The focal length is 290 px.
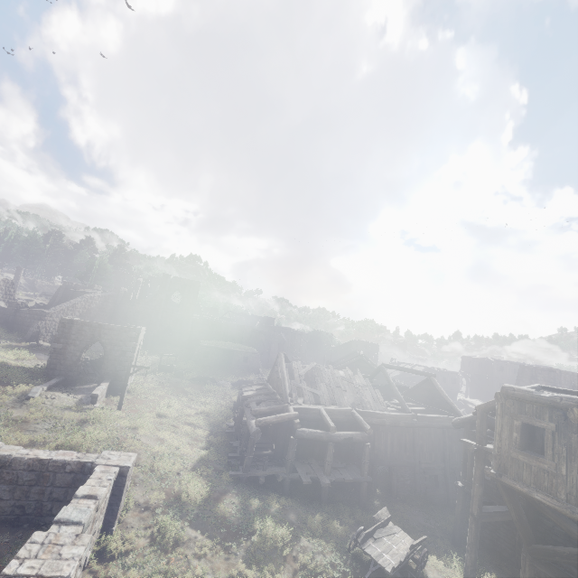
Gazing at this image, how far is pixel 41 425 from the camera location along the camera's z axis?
15.6 m

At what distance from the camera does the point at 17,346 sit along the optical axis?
30.3m

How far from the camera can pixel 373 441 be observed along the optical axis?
19609mm

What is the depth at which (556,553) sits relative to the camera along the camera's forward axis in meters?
9.35

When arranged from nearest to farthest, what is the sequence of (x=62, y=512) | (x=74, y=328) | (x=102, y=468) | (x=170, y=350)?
(x=62, y=512), (x=102, y=468), (x=74, y=328), (x=170, y=350)

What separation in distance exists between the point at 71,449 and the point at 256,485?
9.50 m

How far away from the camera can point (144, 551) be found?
10.2 m

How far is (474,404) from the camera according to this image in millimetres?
41719

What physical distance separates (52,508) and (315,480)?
11.9m

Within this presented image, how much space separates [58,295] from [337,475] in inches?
1899

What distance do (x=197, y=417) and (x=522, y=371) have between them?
131 feet

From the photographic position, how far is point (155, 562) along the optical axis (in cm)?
986

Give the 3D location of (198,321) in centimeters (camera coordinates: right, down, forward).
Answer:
(-1488, 526, 4738)

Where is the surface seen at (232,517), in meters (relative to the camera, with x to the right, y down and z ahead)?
(-2.44, 9.88, 12.48)

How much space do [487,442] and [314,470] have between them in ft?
30.1

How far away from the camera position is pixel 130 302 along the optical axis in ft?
144

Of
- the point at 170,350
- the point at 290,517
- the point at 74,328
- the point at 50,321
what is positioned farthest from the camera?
the point at 170,350

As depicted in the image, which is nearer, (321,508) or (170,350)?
(321,508)

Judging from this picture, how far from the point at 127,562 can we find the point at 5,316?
37645 millimetres

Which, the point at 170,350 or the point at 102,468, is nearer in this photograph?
the point at 102,468

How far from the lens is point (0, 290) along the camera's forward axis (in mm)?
36500

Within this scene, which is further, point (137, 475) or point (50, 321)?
point (50, 321)

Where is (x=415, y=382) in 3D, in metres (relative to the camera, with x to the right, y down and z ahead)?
(21.38, 15.75, 48.69)
